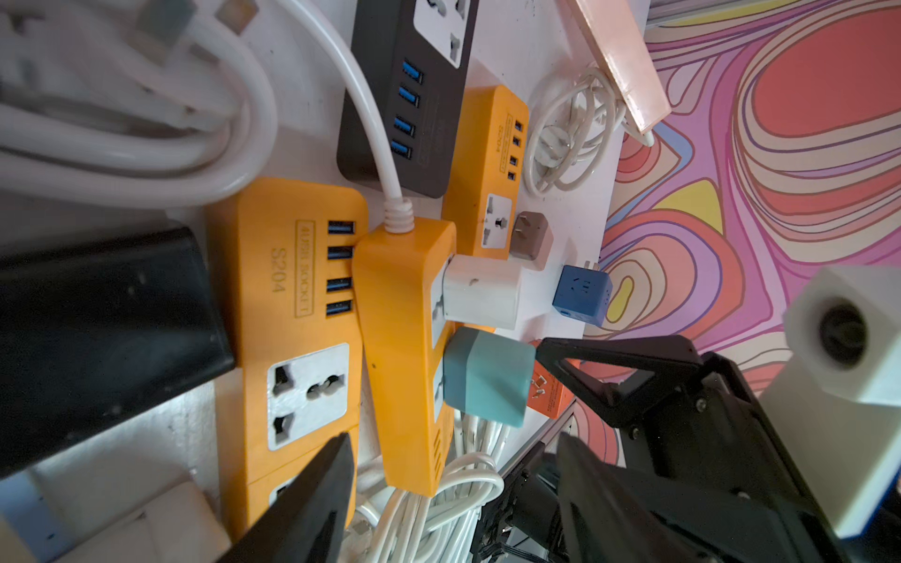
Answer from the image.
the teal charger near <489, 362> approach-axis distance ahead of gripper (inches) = 3.0
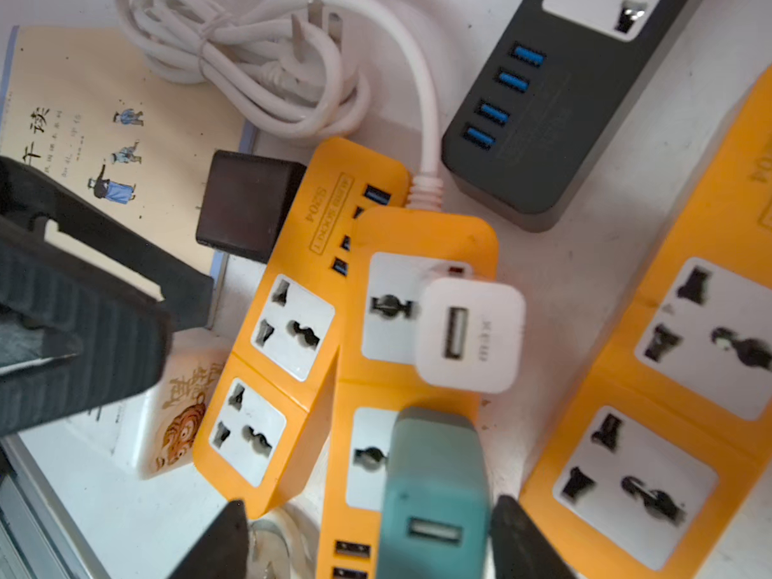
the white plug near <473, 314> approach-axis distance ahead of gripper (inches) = 1.2
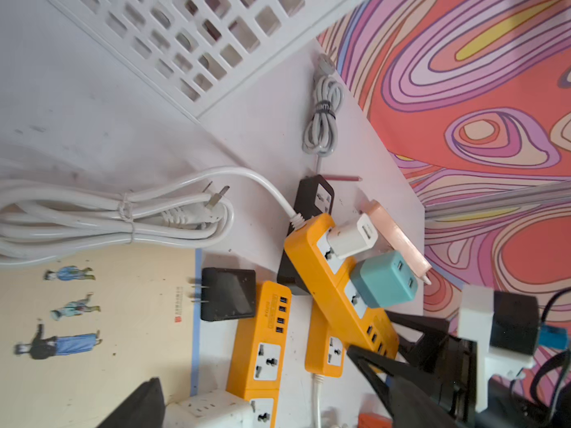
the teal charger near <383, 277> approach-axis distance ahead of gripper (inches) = 5.9
